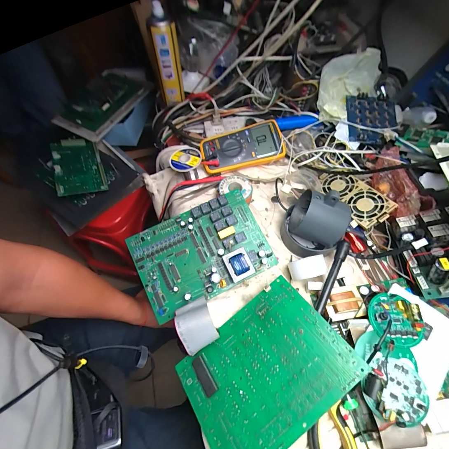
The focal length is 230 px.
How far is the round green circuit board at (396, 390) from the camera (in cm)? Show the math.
Edges: (402, 358), (402, 427)
Real size ≈ 8.6 cm
Size in pixels = 427 - 358 = 69 px
Distance from the camera = focal length · real size / size in pixels = 230 · 8.6 / 69 = 28.7 cm
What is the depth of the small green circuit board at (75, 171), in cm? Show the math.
Edges: (74, 138), (82, 194)
Real size ≈ 16.3 cm
Size in pixels = √((82 - 74)² + (194 - 138)²) = 57 px
Distance from the camera = focal length · real size / size in pixels = 230 · 16.3 / 57 = 65.8 cm
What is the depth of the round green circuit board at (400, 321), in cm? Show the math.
Edges: (368, 320), (423, 320)
Real size ≈ 7.7 cm
Size in pixels = 423 - 368 = 55 px
Distance from the camera = focal length · real size / size in pixels = 230 · 7.7 / 55 = 32.2 cm
